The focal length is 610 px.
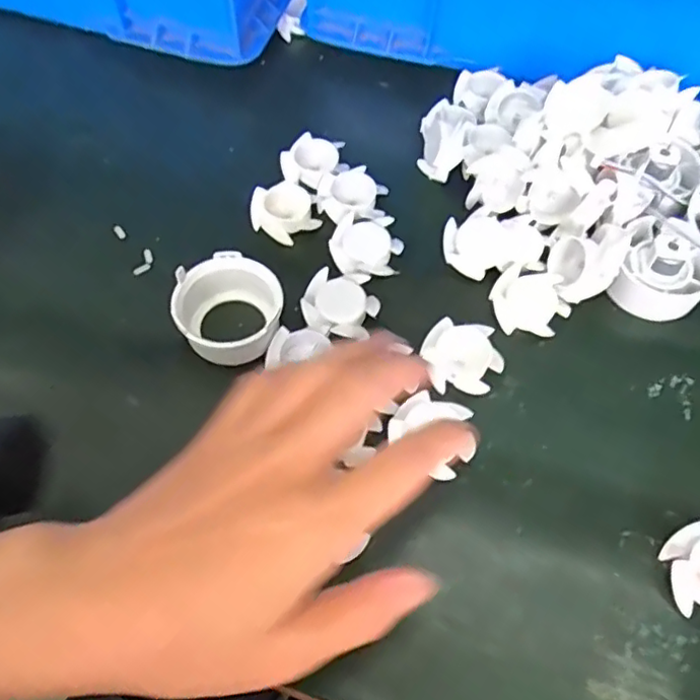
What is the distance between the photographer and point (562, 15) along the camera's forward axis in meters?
0.37

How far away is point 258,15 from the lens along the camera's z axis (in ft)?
1.39

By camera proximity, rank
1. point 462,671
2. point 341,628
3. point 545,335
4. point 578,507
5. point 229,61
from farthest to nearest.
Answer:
point 229,61 > point 545,335 > point 578,507 > point 462,671 > point 341,628

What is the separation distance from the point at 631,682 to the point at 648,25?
0.36 metres

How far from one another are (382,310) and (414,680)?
6.98 inches

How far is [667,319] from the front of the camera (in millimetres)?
340

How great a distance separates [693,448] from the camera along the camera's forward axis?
29.9 centimetres

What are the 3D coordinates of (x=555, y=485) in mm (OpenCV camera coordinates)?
(98, 65, 291)

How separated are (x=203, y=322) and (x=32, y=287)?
10.5cm

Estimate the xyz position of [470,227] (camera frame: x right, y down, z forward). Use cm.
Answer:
(6.9, -7.0, 34.8)

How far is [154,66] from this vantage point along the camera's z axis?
0.42 meters

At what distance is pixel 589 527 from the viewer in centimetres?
28.0

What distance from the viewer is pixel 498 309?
0.33 meters

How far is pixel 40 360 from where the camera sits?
36.1cm

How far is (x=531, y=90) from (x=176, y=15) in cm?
24.2

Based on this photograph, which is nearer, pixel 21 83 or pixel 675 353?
pixel 675 353

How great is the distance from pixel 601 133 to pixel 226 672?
1.107 feet

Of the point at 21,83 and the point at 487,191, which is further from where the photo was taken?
the point at 21,83

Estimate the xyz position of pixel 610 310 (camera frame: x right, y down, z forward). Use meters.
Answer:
(0.146, -0.022, 0.342)

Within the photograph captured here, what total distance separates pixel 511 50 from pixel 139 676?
1.330 ft

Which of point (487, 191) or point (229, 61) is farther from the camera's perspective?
point (229, 61)

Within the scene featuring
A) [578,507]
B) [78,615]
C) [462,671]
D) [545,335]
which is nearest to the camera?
[78,615]

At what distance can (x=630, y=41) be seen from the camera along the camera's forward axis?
0.38m
